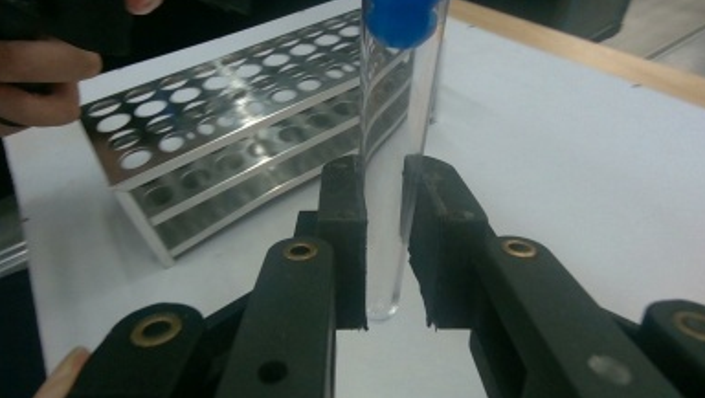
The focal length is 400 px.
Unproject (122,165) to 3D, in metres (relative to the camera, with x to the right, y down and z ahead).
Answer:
(-0.125, -0.018, 0.216)

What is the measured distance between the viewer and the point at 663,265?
9.12 inches

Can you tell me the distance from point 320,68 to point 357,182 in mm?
209

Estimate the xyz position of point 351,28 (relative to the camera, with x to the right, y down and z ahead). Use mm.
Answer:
(-1, -138, 320)

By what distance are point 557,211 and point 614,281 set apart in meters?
0.057

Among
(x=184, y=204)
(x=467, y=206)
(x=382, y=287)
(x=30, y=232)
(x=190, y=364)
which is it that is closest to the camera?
(x=190, y=364)

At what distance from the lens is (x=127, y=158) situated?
0.721 feet

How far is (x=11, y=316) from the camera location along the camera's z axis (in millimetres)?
274

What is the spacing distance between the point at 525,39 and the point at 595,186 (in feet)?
0.952

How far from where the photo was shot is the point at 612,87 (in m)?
0.369

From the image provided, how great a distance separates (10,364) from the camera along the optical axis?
0.243 metres

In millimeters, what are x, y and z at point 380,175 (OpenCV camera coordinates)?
(6, -5, 79)

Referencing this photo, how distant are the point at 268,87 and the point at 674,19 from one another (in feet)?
8.576

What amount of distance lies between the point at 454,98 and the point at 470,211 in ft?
1.043

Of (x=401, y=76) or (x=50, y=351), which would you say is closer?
(x=401, y=76)

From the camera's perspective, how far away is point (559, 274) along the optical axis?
6.6 centimetres

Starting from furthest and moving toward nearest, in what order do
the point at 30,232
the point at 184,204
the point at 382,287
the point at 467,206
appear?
the point at 30,232 → the point at 184,204 → the point at 382,287 → the point at 467,206

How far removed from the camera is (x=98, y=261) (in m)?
0.265

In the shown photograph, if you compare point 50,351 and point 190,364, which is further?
point 50,351

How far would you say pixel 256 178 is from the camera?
0.268m

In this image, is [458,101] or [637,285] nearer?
[637,285]

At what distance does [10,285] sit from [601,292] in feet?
1.360

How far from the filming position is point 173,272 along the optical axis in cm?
25.4
